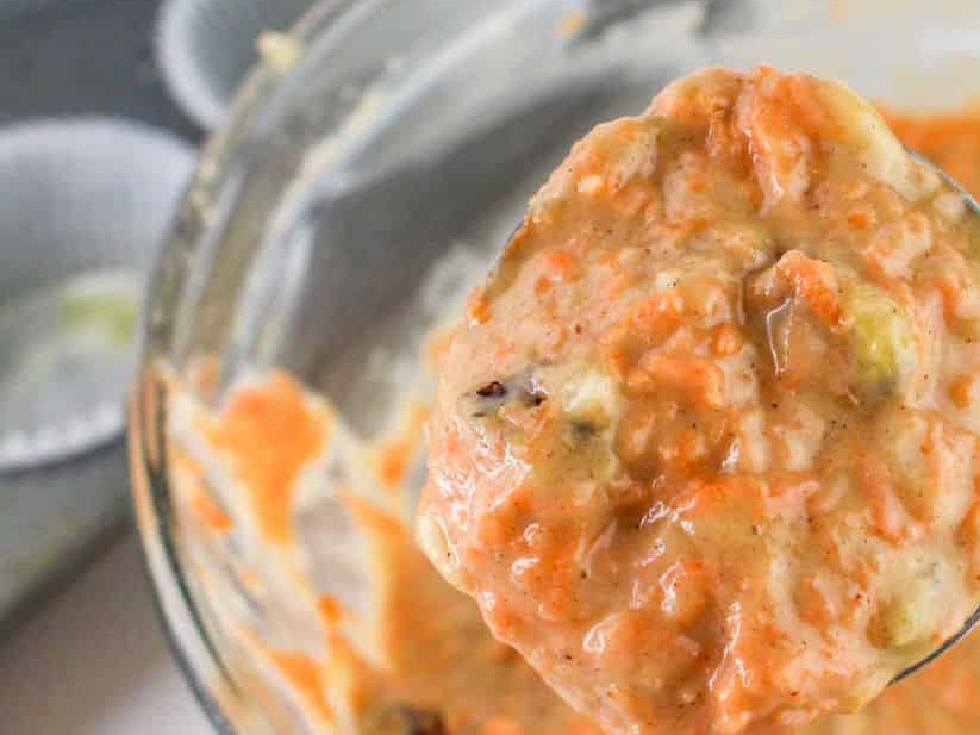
camera-to-scoop of batter at pixel <740, 416> distance (centimeters) = 30.9
